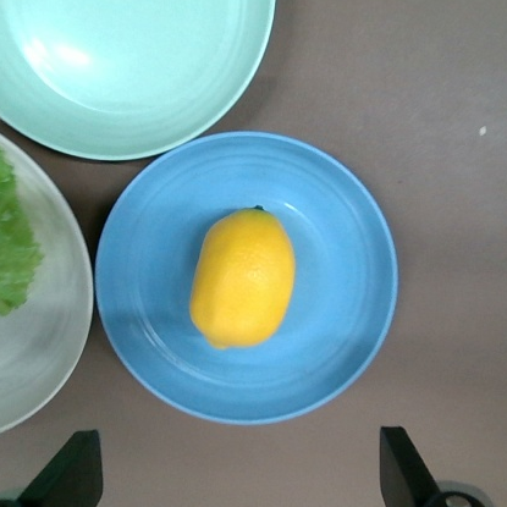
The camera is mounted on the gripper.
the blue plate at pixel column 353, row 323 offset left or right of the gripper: 2.8 inches right
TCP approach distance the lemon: 4.6 inches
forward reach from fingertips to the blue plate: 6.7 inches
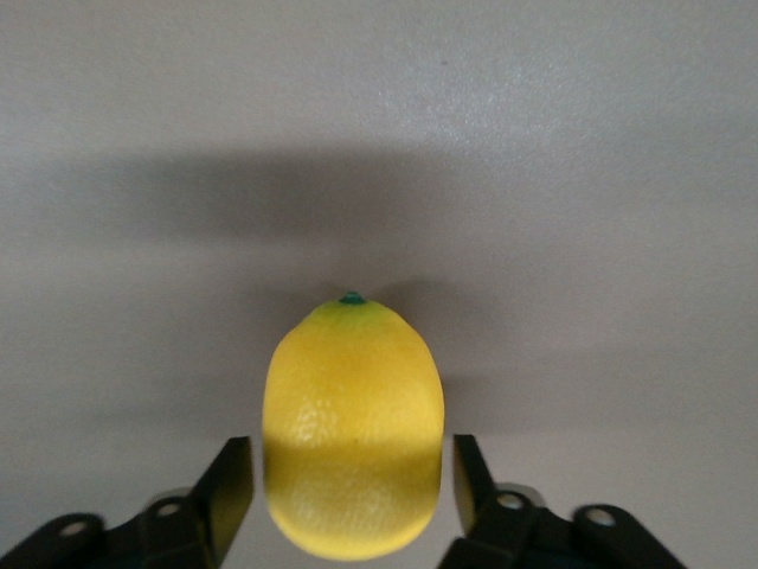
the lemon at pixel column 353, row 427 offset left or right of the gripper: 0.1 inches right
